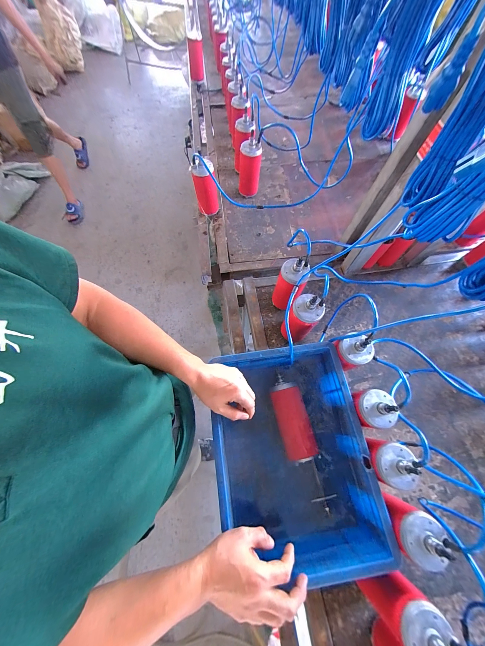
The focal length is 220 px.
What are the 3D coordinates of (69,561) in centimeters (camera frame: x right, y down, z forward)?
(-14.9, 20.5, 18.8)

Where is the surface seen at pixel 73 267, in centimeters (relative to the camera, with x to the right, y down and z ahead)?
(-24.9, -8.2, 32.2)

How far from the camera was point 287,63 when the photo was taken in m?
1.233

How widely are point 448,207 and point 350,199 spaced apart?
648mm

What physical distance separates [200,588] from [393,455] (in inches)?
14.94

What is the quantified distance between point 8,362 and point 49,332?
44 millimetres

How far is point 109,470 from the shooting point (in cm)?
23.6

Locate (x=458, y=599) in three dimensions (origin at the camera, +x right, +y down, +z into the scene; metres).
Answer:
(0.448, 0.573, 0.452)

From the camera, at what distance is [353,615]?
44.4 cm

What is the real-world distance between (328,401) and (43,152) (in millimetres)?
2606

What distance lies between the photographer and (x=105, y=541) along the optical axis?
0.742 feet

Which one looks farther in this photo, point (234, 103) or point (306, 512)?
point (234, 103)

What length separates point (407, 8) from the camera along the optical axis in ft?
1.230

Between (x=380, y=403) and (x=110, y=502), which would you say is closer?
(x=110, y=502)

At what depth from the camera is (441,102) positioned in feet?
0.883

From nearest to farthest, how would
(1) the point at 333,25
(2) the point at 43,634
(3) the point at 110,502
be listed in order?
1. (2) the point at 43,634
2. (3) the point at 110,502
3. (1) the point at 333,25

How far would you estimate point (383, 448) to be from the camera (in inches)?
16.39

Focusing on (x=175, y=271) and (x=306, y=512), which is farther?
(x=175, y=271)

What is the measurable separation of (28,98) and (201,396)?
2.153 m

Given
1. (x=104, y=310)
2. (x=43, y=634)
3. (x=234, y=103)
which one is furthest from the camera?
(x=234, y=103)

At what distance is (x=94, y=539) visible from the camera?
0.214 meters

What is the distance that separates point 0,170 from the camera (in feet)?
5.608

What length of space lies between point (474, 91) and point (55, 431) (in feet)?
2.000
